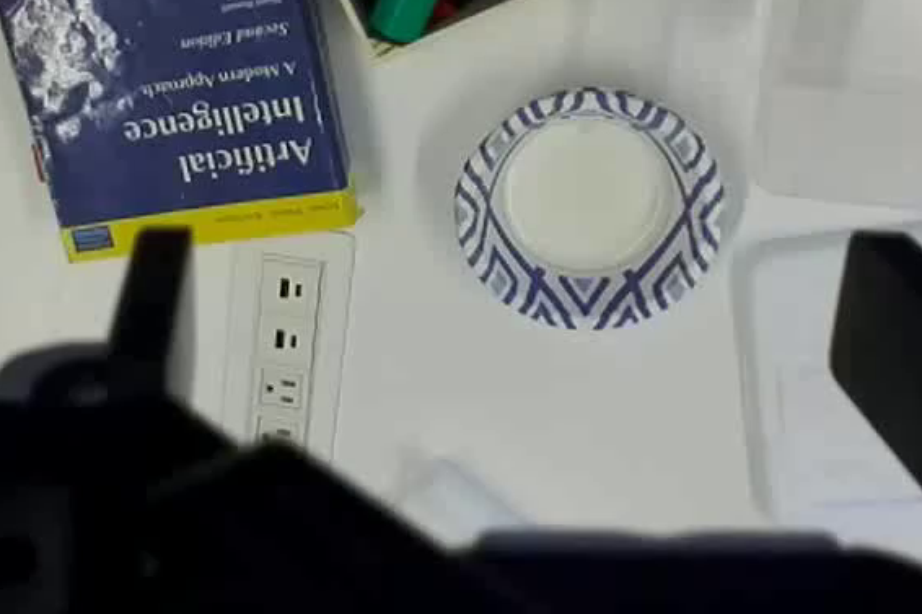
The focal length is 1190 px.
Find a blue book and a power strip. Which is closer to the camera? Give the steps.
Blue book: pixel (170, 35), depth: about 68.0 cm
Power strip: pixel (284, 347), depth: about 78.7 cm
Depths: 68.0 < 78.7
Closer to the camera: blue book
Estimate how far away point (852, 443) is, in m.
0.75
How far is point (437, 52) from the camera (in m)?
0.70
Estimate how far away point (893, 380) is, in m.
0.15
